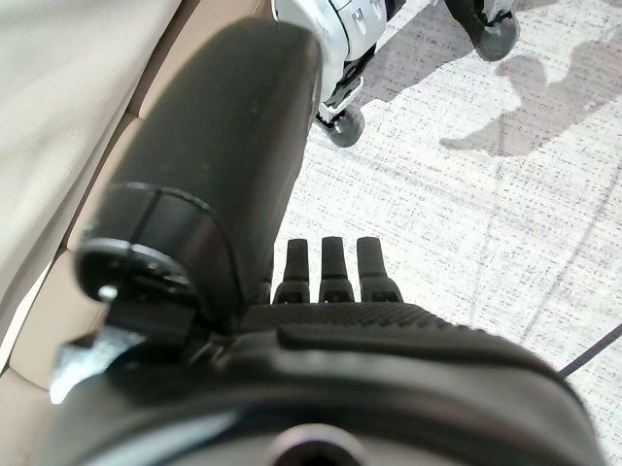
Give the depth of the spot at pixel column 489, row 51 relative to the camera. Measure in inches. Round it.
Depth: 20in.

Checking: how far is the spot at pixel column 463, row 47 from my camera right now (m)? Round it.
Around 0.54m.

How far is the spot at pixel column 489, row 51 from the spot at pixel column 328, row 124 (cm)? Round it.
Best guess: 30cm.

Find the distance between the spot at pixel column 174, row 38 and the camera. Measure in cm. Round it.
Somewhere near 39cm.

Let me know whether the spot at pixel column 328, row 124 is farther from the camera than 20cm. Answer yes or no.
Yes.

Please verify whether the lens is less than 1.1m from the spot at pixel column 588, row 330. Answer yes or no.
Yes.

